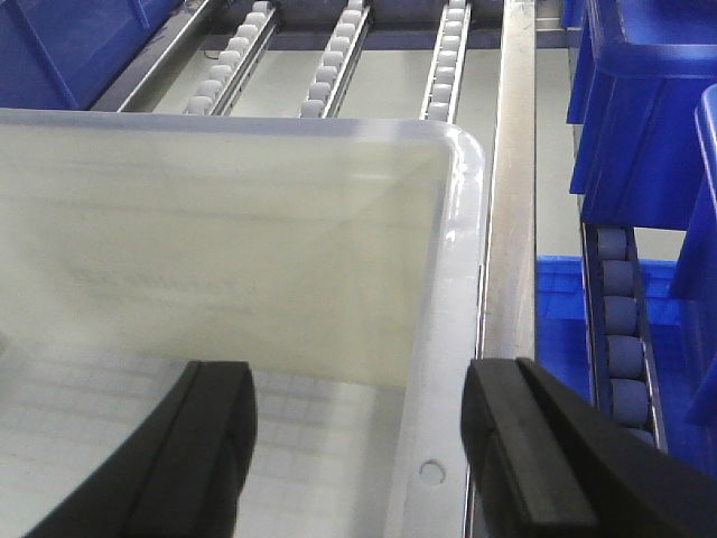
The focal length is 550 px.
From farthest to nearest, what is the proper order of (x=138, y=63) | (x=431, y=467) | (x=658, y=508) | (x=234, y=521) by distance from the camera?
(x=138, y=63) → (x=431, y=467) → (x=234, y=521) → (x=658, y=508)

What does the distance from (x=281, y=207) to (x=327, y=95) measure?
39.7 centimetres

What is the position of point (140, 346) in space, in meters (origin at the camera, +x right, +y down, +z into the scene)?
(-0.166, 0.072, 0.422)

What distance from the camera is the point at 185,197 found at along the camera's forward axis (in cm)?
29.3

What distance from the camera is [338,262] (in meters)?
0.303

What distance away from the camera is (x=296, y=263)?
1.020 ft

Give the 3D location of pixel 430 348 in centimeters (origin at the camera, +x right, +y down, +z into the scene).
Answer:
(2.2, 3.0, 17.5)

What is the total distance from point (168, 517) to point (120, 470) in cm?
1.3

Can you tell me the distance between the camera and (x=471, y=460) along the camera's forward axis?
0.106 m

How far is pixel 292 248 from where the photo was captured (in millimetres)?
302

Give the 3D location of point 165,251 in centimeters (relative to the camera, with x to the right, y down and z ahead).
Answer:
(-11.6, 0.0, 33.0)

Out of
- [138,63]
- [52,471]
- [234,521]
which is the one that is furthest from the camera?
[138,63]

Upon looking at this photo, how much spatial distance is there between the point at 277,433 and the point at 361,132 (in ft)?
0.740

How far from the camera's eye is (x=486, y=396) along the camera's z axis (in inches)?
3.84

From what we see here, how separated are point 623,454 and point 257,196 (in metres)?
0.229

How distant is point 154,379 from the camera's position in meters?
0.420

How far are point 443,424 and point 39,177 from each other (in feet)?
0.861

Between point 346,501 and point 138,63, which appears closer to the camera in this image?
point 346,501

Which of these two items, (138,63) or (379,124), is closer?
(379,124)

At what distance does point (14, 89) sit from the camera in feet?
1.860

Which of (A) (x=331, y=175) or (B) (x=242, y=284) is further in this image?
(B) (x=242, y=284)

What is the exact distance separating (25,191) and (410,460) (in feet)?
0.904

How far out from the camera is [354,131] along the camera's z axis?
0.827 feet
